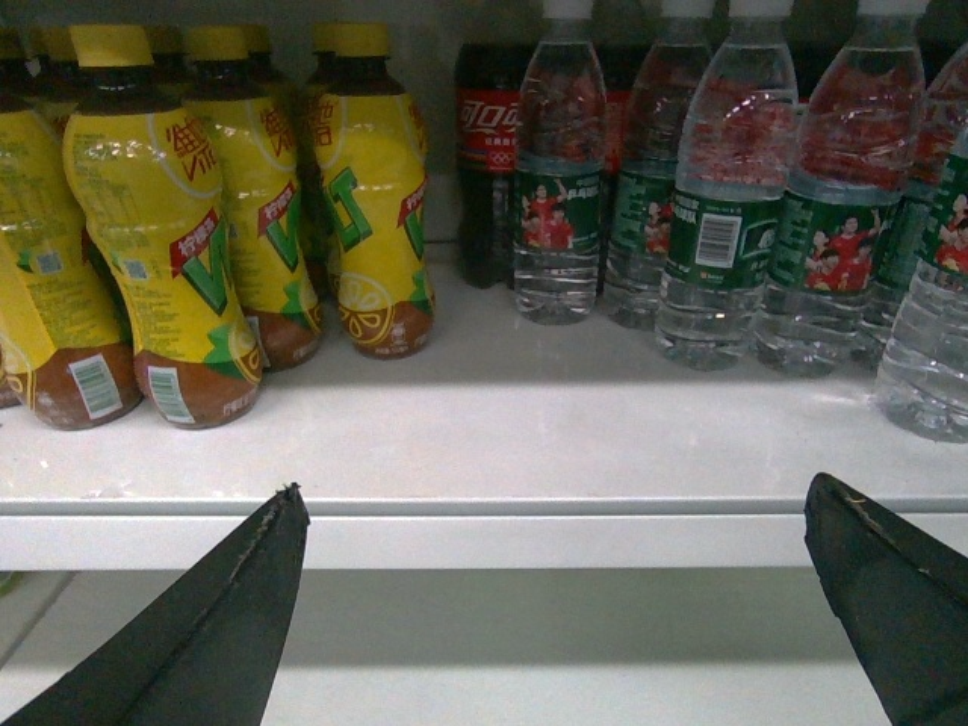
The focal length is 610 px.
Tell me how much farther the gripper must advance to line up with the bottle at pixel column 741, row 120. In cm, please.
Approx. 28.1 cm

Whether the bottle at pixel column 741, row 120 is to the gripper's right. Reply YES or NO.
YES

